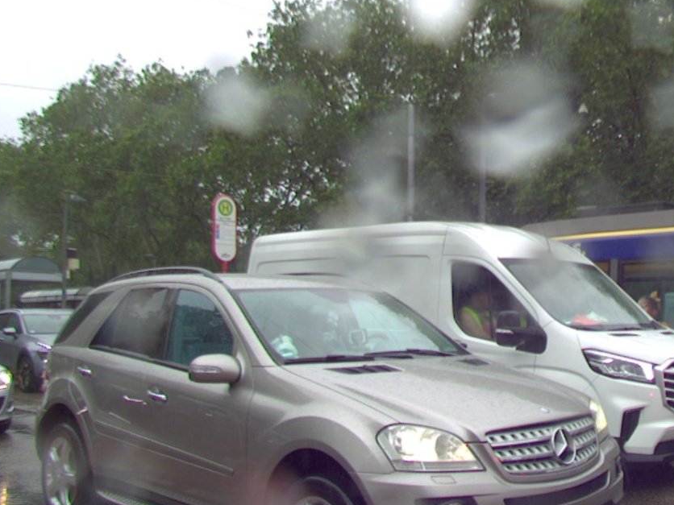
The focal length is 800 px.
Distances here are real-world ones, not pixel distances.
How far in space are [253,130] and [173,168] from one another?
1321cm

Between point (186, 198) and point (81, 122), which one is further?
point (81, 122)

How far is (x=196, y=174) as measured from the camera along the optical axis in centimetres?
5346

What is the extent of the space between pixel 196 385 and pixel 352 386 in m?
1.12

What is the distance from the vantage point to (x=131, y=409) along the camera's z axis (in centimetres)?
521

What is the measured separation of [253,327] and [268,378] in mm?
436

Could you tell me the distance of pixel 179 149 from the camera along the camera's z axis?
5568 cm

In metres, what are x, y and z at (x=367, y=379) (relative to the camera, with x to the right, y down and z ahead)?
(0.16, 0.62, 4.02)

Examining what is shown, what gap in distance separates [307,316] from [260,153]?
43001 mm

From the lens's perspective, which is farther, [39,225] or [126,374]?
[39,225]

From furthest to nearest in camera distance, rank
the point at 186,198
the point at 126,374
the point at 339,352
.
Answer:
the point at 186,198
the point at 126,374
the point at 339,352

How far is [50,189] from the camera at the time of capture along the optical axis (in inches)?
2531

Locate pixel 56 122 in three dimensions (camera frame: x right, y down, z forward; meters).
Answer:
(-21.10, -9.63, 68.17)

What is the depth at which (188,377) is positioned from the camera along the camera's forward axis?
4.78 meters

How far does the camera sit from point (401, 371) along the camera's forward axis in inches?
164

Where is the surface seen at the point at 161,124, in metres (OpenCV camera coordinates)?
(-11.02, -8.01, 56.13)

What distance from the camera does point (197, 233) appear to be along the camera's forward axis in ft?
200

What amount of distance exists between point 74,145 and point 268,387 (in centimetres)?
5920

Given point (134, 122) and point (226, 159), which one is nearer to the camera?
point (226, 159)

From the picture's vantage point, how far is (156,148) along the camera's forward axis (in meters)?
56.4

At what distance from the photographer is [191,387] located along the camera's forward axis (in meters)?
4.70

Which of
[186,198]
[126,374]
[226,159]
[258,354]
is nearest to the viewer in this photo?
[258,354]

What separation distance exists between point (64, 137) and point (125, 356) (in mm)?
70010
